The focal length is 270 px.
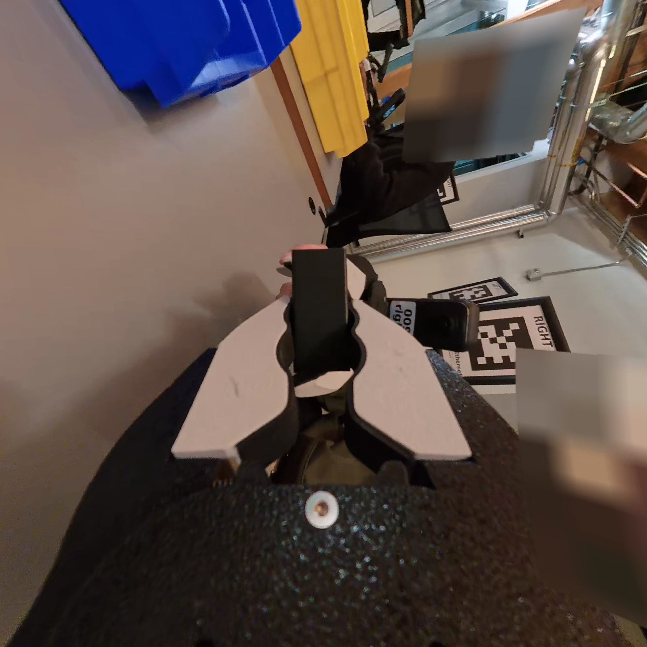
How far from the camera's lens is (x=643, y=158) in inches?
100.39

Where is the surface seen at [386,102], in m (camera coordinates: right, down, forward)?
(0.204, -0.714, 0.879)

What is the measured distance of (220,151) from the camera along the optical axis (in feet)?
0.978

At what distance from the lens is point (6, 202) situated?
134 millimetres

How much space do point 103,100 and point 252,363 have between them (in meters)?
0.231

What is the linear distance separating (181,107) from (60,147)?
5.38 inches

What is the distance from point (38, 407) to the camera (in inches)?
5.30

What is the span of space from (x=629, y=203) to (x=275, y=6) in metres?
4.417

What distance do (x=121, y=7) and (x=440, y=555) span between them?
0.291m

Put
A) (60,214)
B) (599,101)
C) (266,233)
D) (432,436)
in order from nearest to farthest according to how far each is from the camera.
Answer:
1. (432,436)
2. (60,214)
3. (266,233)
4. (599,101)

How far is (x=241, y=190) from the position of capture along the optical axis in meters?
0.325

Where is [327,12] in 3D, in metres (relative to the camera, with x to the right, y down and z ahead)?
(0.007, -0.541, 0.473)

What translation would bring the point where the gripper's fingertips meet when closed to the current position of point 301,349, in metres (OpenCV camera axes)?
(-0.008, 0.022, -0.031)

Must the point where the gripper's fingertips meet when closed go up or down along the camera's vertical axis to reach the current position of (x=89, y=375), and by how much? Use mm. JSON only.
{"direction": "down", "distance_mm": 41}

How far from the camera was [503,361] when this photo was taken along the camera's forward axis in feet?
2.359

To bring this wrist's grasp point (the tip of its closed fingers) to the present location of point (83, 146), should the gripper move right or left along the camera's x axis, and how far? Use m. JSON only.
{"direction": "left", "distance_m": 0.150}

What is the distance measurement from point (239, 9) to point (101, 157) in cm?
25.2

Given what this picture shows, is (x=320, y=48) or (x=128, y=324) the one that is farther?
(x=320, y=48)

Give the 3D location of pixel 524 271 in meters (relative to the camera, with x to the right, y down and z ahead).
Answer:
(2.331, -0.608, 3.148)

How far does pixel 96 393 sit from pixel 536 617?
0.661 feet

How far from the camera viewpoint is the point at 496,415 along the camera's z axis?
2.78 inches

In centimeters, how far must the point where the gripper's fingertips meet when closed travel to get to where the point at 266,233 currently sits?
26.2

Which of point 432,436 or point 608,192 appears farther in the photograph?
point 608,192

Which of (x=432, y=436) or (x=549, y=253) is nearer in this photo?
(x=432, y=436)

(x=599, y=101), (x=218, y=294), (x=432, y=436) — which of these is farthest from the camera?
(x=599, y=101)

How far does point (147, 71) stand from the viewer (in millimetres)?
184

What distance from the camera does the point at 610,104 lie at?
8.339 ft
